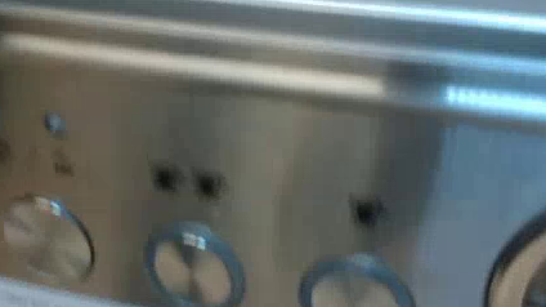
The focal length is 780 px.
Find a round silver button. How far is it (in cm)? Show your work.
Pixel: (48, 239)
Edges: (12, 202), (85, 275)
Size in pixels = √((85 − 12)² + (275 − 202)²) = 103 px
Real size ≈ 2.0 cm
Depth = focal length × real size ÷ size in pixels = 780 × 2.0 ÷ 103 = 15.1 cm
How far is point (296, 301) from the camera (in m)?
0.140
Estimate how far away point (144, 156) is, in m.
0.133
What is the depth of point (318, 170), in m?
0.123
